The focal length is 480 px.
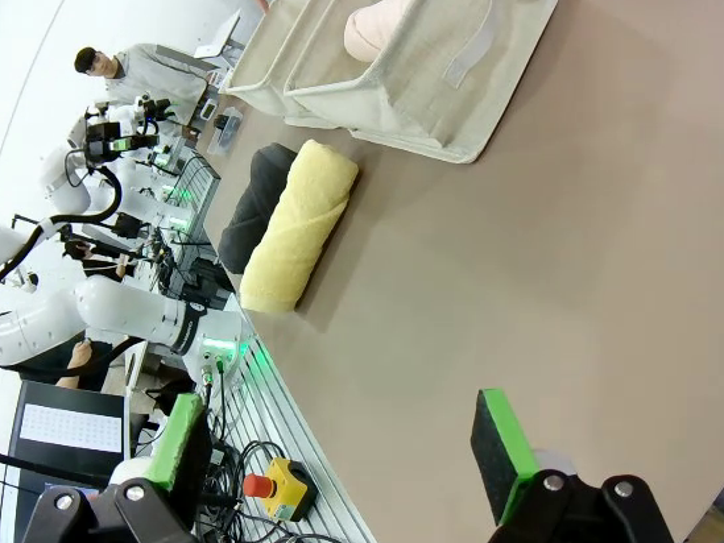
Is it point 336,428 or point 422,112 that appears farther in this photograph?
point 336,428

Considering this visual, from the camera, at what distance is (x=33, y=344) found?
0.816 metres

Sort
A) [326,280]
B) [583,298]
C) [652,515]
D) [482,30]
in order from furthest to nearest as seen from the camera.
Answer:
[326,280]
[482,30]
[583,298]
[652,515]

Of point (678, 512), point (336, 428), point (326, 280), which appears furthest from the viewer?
point (326, 280)

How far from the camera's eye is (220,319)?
1091 mm

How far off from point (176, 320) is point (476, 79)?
2.823 feet

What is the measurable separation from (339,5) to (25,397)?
1.323 m

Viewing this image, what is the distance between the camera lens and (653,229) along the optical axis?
0.264m

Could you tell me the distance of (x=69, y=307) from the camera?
86.0 centimetres

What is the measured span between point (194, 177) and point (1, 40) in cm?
308.9

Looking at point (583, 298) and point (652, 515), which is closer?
point (652, 515)

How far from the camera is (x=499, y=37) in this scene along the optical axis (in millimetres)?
394

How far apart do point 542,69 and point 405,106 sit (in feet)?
0.441

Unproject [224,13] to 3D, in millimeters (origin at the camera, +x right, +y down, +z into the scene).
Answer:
(-1400, -2672, 4304)

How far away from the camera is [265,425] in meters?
0.888

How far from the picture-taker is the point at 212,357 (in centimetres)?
105.6

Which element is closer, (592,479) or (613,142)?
(592,479)

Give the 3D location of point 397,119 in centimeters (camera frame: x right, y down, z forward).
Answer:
(3.1, -12.9, 39.1)

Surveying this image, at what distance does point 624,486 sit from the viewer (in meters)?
0.088

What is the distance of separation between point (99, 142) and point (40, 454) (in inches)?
32.12

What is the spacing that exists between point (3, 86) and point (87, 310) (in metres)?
4.175

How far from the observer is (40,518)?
0.081 m

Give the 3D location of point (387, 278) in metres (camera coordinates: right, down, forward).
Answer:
(0.025, 0.007, 0.476)
